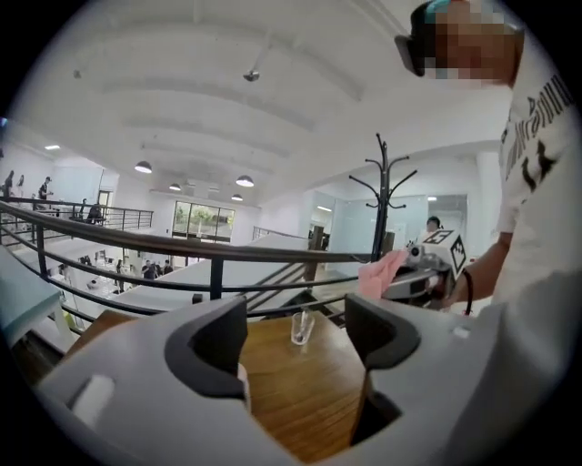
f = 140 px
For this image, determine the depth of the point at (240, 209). 6790 mm
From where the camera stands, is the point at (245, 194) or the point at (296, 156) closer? The point at (296, 156)
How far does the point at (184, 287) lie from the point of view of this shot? 572 mm
